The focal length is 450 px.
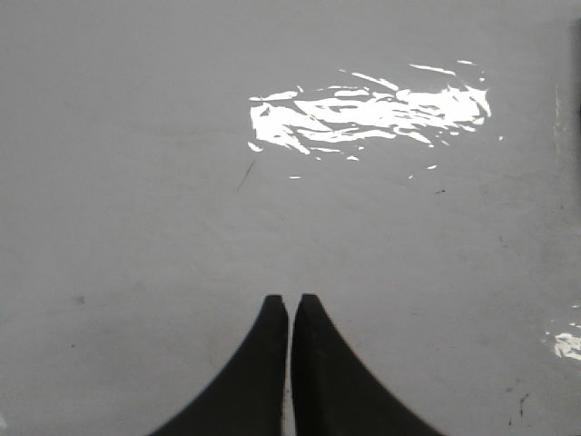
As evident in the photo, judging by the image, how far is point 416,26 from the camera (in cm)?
24.2

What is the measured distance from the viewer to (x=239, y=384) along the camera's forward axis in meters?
0.074

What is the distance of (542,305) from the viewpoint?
0.627 ft

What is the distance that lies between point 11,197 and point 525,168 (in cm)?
23.3

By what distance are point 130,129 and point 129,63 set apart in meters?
0.034

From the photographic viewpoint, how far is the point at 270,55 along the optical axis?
22.6cm

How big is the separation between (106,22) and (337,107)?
0.119m

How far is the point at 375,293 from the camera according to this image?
7.43 inches

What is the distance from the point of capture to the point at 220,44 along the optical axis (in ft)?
0.735

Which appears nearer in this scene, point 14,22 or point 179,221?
point 179,221

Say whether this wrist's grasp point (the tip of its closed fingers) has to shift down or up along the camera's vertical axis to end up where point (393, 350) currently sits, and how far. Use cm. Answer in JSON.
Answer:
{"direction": "down", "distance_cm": 2.8}

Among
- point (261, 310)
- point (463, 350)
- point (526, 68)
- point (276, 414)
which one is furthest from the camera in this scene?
point (526, 68)

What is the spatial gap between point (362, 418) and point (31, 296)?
0.517 feet

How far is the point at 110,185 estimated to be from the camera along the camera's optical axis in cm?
19.5

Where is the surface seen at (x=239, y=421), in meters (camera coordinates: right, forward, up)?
(-0.007, 0.064, -0.031)

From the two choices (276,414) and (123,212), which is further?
(123,212)

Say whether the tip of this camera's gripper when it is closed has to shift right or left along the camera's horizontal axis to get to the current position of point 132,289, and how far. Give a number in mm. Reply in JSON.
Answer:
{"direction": "left", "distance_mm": 64}

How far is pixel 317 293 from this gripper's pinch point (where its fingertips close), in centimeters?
7.2

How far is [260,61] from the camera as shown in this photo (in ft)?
0.737

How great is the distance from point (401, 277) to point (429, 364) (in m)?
0.036

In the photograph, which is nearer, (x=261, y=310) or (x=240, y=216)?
(x=261, y=310)

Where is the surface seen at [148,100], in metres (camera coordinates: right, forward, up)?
(-0.066, 0.209, 0.046)

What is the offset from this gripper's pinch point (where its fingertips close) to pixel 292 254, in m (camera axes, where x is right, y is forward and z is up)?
(0.001, 0.076, 0.009)

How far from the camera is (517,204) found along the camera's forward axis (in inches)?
8.27

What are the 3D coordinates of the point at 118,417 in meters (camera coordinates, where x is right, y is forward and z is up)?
(-0.063, 0.165, -0.080)

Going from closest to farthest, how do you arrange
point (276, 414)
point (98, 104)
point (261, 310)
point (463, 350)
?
point (276, 414)
point (261, 310)
point (463, 350)
point (98, 104)

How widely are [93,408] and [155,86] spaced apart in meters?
0.138
